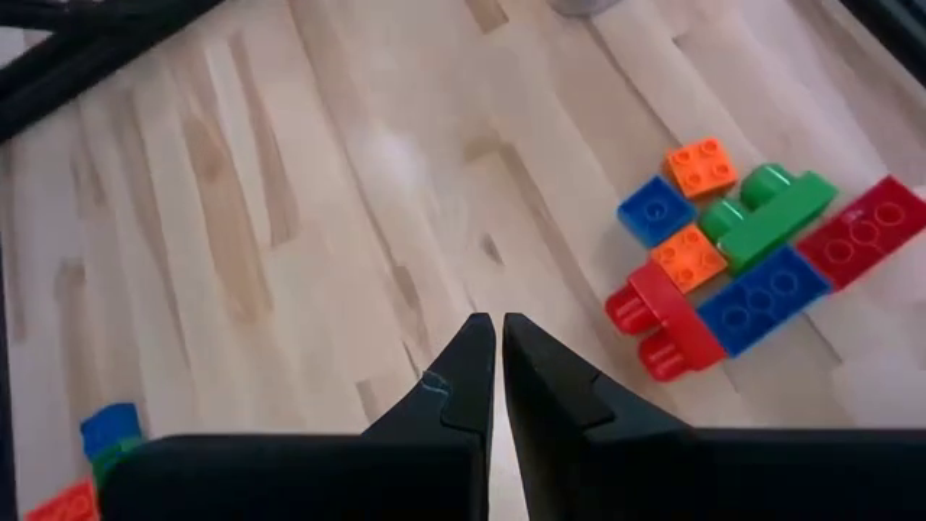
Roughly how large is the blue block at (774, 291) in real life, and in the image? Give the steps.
Real size ~ 6.1 cm
Opposite edges: (715, 334), (809, 266)
Size in pixels = sqrt((809 - 715)**2 + (334 - 266)**2) = 116 px
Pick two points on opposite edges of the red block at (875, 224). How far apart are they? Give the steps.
Real size ~ 6.2 cm
Opposite edges: (817, 268), (916, 195)
Size in pixels = sqrt((916 - 817)**2 + (268 - 195)**2) = 123 px
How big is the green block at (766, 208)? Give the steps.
Real size ~ 6.5 cm
Opposite edges: (718, 246), (813, 172)
Size in pixels = sqrt((813 - 718)**2 + (246 - 172)**2) = 120 px
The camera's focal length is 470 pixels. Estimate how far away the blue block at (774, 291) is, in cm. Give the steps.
Distance from the camera = focal length * real size / size in pixels = 470 * 6.1 / 116 = 24.7 cm
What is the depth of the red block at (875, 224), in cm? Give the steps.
Distance from the camera = focal length * real size / size in pixels = 470 * 6.2 / 123 = 23.7 cm
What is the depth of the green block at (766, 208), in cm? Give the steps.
Distance from the camera = focal length * real size / size in pixels = 470 * 6.5 / 120 = 25.5 cm
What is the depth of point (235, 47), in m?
0.451
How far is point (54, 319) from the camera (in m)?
0.428
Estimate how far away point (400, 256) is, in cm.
34.7
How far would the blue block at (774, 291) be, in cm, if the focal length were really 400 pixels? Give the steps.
Distance from the camera = focal length * real size / size in pixels = 400 * 6.1 / 116 = 21.0 cm
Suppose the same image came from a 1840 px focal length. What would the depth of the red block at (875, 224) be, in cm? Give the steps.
Distance from the camera = focal length * real size / size in pixels = 1840 * 6.2 / 123 = 92.7 cm
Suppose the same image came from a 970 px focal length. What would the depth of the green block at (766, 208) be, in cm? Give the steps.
Distance from the camera = focal length * real size / size in pixels = 970 * 6.5 / 120 = 52.5 cm
